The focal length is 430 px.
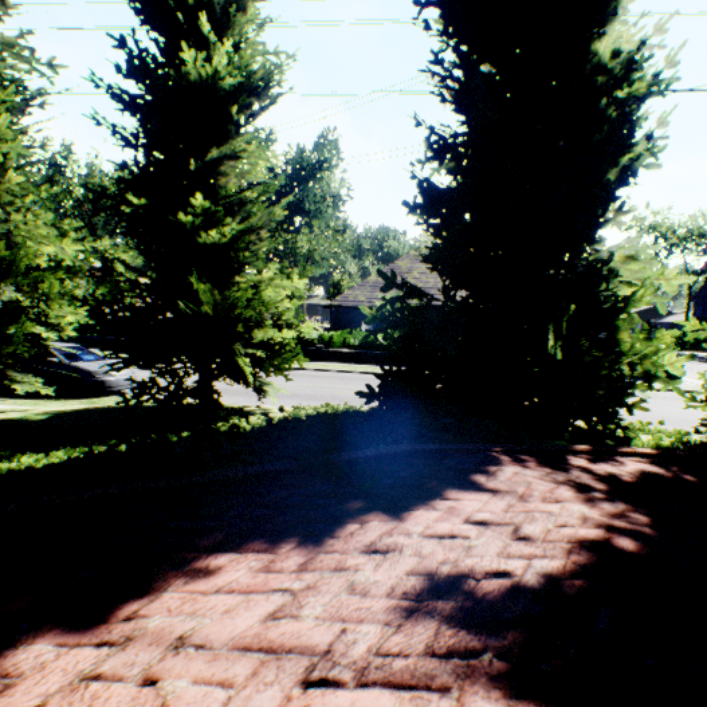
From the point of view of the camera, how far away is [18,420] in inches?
308

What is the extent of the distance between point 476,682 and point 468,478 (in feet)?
7.27

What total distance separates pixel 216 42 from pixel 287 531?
812 cm

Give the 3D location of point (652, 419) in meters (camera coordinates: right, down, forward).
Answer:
(9.98, 2.21, 13.66)

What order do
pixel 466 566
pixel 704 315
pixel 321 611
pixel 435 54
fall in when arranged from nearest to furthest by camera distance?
pixel 321 611
pixel 466 566
pixel 435 54
pixel 704 315

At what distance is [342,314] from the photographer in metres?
28.4

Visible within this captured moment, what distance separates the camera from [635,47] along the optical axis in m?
5.60

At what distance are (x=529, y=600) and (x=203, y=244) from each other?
7106 millimetres

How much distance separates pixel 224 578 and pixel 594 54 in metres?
7.23

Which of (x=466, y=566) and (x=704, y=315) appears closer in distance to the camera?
(x=466, y=566)

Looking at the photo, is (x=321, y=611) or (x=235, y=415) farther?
(x=235, y=415)

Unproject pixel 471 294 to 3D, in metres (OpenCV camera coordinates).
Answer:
(1.76, -0.86, 6.28)

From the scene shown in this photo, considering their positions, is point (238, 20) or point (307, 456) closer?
point (307, 456)

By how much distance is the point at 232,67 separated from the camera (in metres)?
7.00

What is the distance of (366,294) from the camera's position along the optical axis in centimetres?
2869

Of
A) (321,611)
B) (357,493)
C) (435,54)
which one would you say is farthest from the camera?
(435,54)

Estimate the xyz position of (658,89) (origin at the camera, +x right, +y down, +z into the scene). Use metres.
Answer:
(4.43, -3.82, 6.09)

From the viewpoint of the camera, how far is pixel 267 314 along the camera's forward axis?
28.3ft

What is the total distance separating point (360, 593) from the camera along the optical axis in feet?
7.18

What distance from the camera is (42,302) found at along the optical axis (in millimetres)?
9389

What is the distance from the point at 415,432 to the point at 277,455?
168cm

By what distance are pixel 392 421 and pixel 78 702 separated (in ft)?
14.6

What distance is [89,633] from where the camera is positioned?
1908 mm
